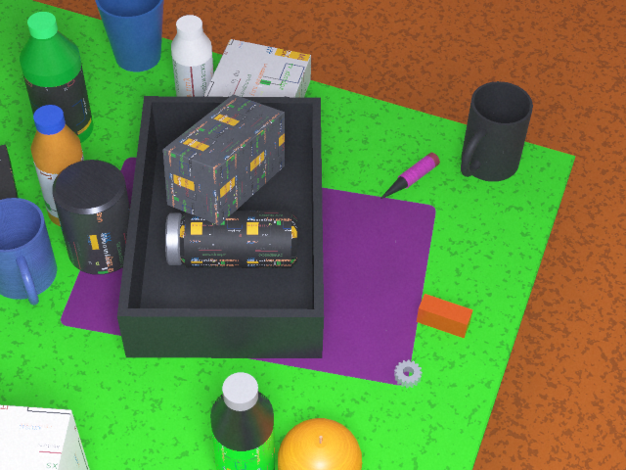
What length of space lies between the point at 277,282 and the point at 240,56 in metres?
0.314

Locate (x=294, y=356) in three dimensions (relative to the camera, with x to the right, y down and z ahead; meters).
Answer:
(-0.018, 0.124, 1.138)

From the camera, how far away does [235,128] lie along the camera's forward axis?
1.175m

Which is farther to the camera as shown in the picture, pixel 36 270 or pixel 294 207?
pixel 294 207

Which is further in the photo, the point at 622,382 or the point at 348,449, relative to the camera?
the point at 622,382

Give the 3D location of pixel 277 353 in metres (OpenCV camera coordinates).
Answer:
(-0.036, 0.121, 1.133)

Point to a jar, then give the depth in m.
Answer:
(233, 241), 1.161 m

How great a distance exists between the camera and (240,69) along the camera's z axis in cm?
133.9

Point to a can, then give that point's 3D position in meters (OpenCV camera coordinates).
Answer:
(93, 214), at (-0.220, -0.020, 1.118)

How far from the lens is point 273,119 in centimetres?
119.0

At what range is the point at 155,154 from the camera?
1291mm

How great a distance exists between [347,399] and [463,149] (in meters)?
0.352

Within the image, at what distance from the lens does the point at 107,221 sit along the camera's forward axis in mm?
1134

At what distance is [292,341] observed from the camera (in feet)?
3.658

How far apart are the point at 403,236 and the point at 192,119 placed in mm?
277

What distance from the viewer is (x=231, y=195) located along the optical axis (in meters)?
1.163

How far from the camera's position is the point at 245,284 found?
119.3cm

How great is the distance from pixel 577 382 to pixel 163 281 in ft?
3.284

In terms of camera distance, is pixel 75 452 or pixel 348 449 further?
pixel 348 449
